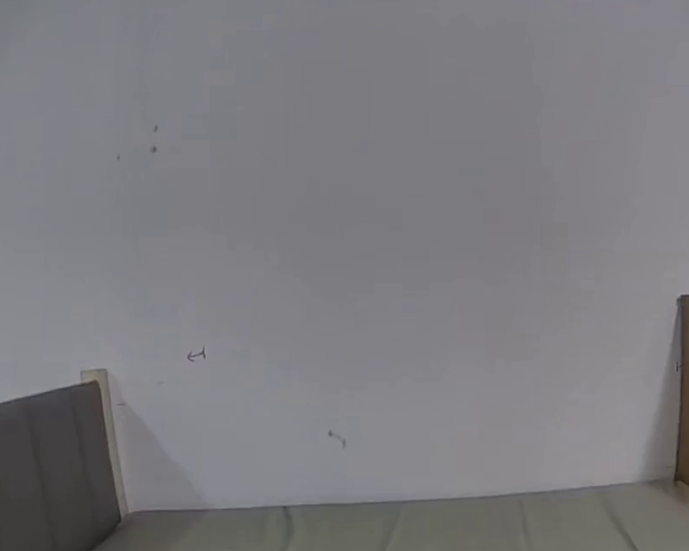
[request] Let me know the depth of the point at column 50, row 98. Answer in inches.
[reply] roughly 49.3 in
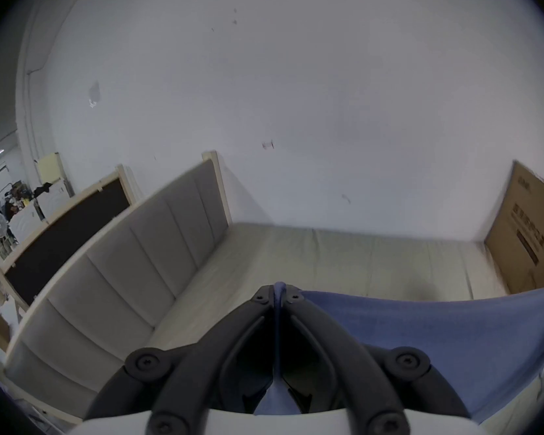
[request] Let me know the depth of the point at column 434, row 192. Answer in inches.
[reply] roughly 23.7 in
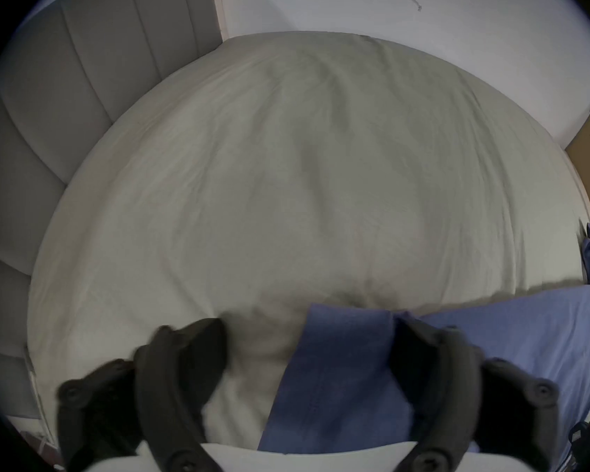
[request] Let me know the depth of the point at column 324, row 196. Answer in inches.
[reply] roughly 4.7 in
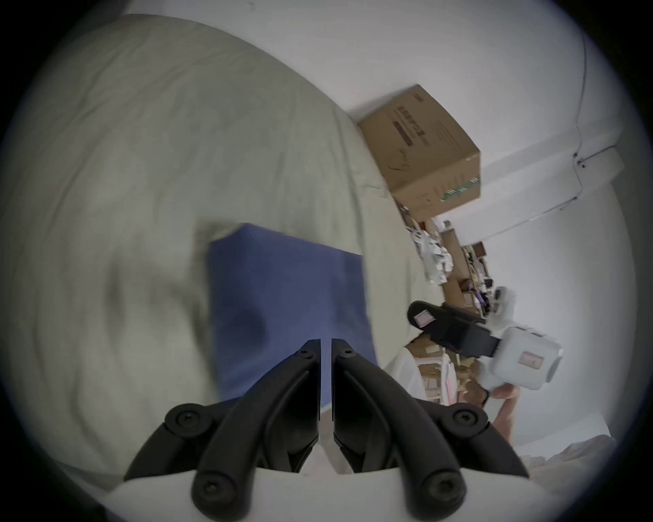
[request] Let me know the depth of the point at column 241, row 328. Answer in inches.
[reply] roughly 6.3 in
